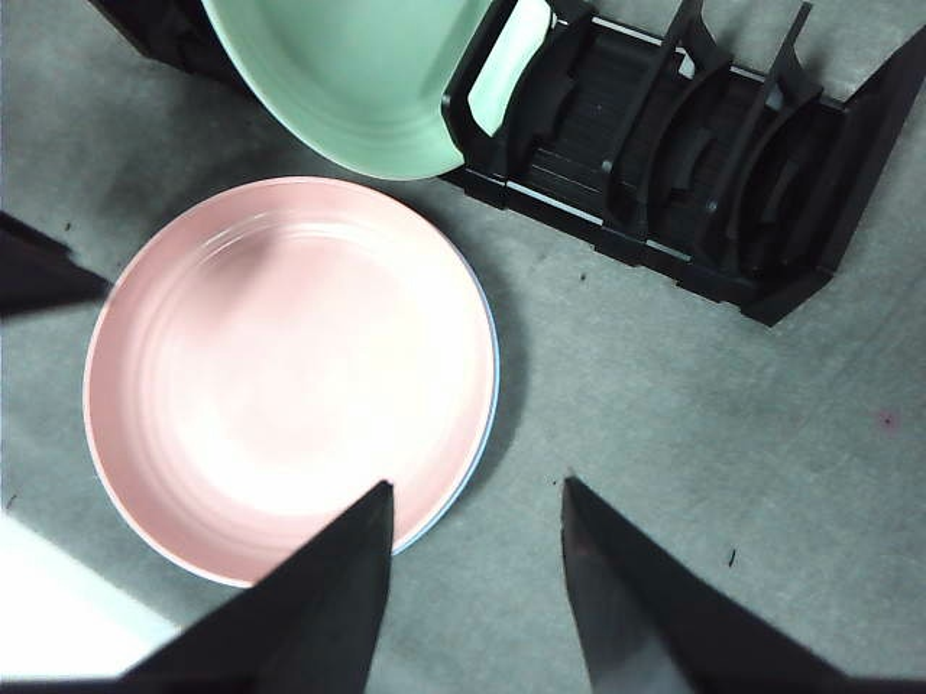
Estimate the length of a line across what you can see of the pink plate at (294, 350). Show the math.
True size ≈ 20.4 cm
Opposite edges: (85, 420), (492, 330)
Size in pixels = √((492 - 85)² + (420 - 330)²) = 417 px
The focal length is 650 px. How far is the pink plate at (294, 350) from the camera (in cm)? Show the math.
Depth = focal length × true size / size in pixels = 650 × 20.4 / 417 = 31.8 cm
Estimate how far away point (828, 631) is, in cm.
29.5
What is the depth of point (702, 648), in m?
0.07
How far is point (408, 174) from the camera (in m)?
0.32
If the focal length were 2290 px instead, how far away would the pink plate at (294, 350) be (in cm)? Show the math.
Depth = focal length × true size / size in pixels = 2290 × 20.4 / 417 = 112.0 cm
